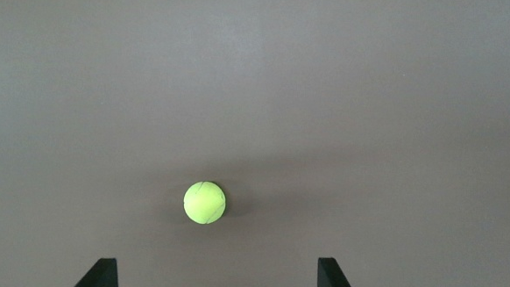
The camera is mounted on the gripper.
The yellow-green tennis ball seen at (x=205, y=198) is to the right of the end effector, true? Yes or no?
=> no
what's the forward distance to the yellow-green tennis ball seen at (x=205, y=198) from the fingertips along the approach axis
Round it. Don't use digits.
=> thirty-four centimetres
